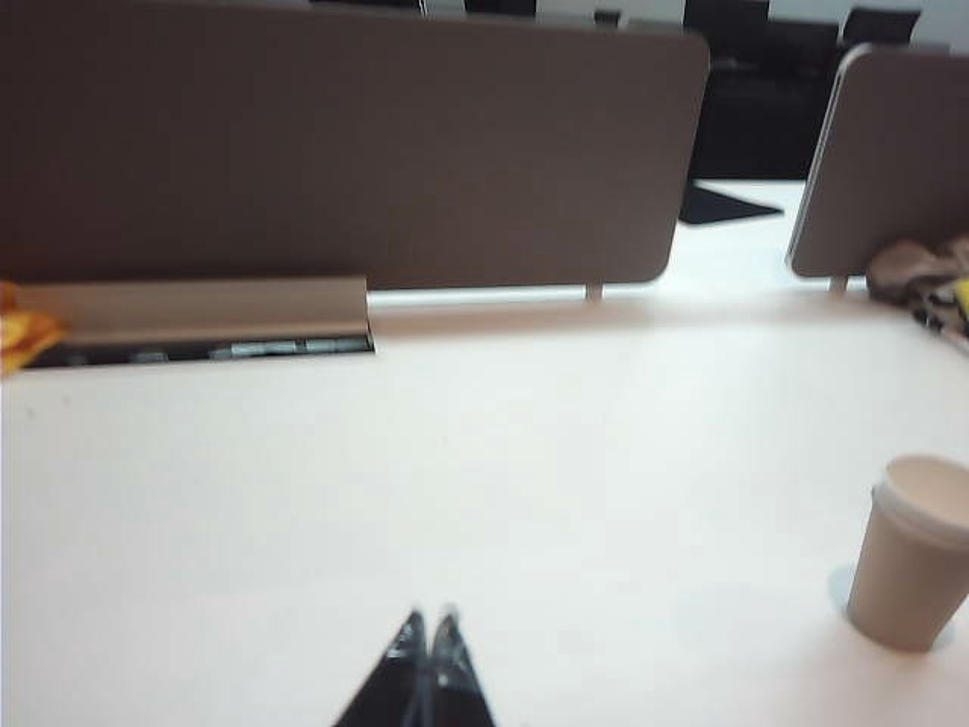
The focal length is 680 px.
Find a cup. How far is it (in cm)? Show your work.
Pixel: (910, 586)
Edges: (897, 647), (938, 459)
Span in the image = √((938 - 897)² + (647 - 459)²) = 192 px
Actual span ≈ 12.2 cm
Distance from the camera = focal length × actual span / span in the image = 680 × 12.2 / 192 = 43.2 cm
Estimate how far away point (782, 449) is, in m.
0.645
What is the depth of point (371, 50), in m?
0.732
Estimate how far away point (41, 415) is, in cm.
61.6
